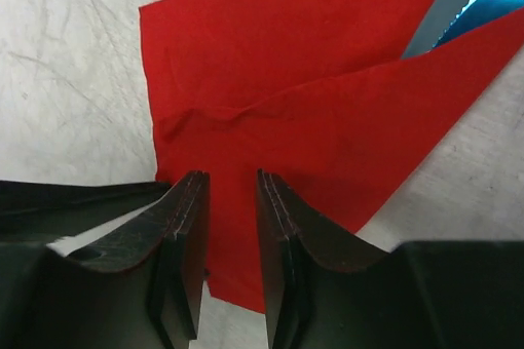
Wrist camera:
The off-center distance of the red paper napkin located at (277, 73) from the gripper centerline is 0.9 inches to the right.
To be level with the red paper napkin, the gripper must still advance 2.2 inches.
